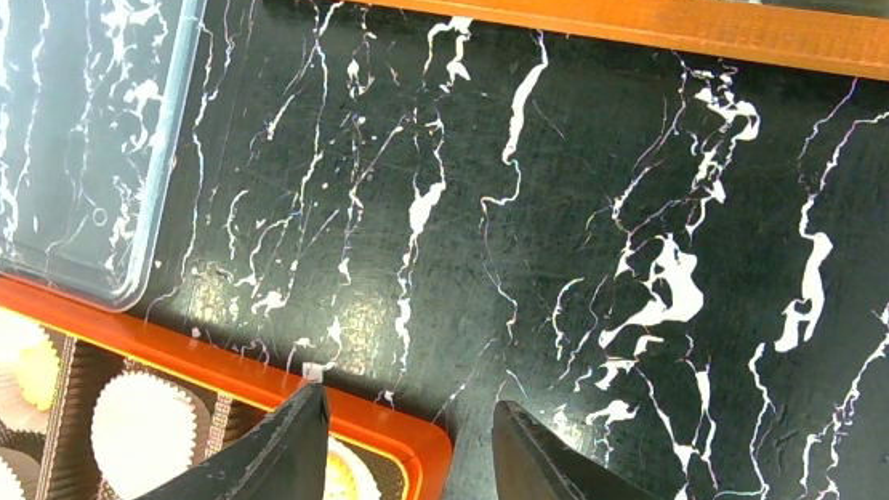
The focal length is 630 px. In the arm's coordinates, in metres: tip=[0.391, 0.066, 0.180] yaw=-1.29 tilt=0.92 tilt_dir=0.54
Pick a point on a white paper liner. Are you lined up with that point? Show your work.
White paper liner: pixel (149, 428)
Spot straight below the gripper: (516, 373)
Gap right in the image ≈ -0.193 m
Gap up in the image ≈ -0.031 m
Image right, in the arm's axes = (cos(yaw), sin(yaw)) = (cos(-1.29), sin(-1.29)) = (0.277, -0.961)
Image up, in the arm's axes = (-sin(yaw), cos(yaw)) = (0.961, 0.277)
Move = gap right × image right + gap up × image up = -0.193 × (0.277, -0.961) + (-0.031) × (0.961, 0.277) = (-0.083, 0.177) m
Target = tip + move = (0.391, 0.066) + (-0.083, 0.177) = (0.308, 0.243) m
Distance to move = √((-0.083)² + 0.177²) = 0.195 m
Lined up (within 0.02 m)? 0.195 ≥ 0.02, so no
